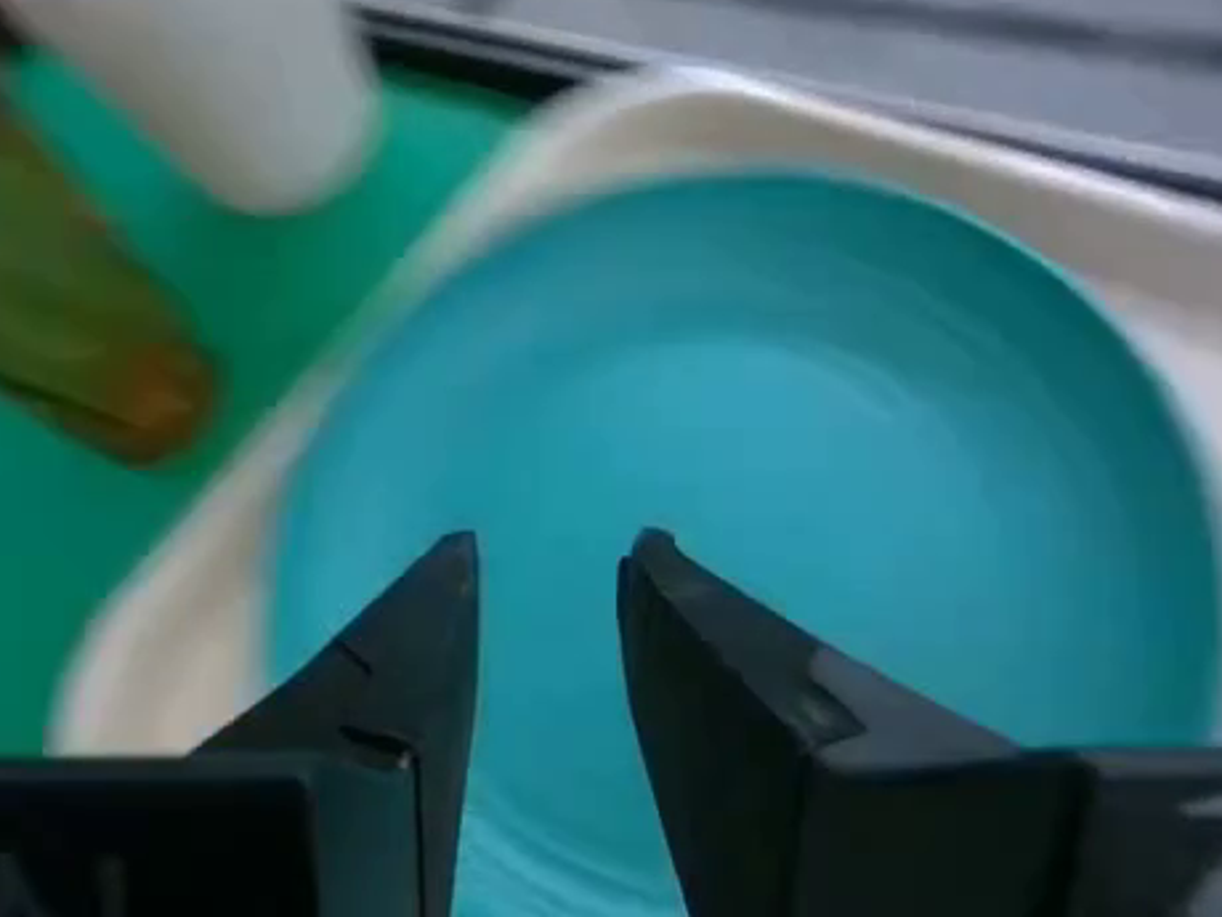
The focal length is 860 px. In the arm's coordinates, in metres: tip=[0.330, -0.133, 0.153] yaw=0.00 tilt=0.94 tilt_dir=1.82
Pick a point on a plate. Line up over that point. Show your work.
Plate: at (835, 466)
Spot straight below the gripper: (710, 791)
Error right in the image ~ 0.052 m
Error up in the image ~ 0.096 m
Image right, in the arm's axes = (cos(yaw), sin(yaw)) = (cos(0.00), sin(0.00)) = (1.000, 0.000)
Image up, in the arm's axes = (-sin(yaw), cos(yaw)) = (0.000, 1.000)
Move = error right * image right + error up * image up = 0.052 * (1.000, 0.000) + 0.096 * (0.000, 1.000) = (0.052, 0.096) m
Goal = tip + move = (0.330, -0.133) + (0.052, 0.096) = (0.382, -0.037) m
Length of the move = sqrt(0.052**2 + 0.096**2) = 0.109 m
Lined up before the move (within 0.02 m)? 0.109 >= 0.02, so no
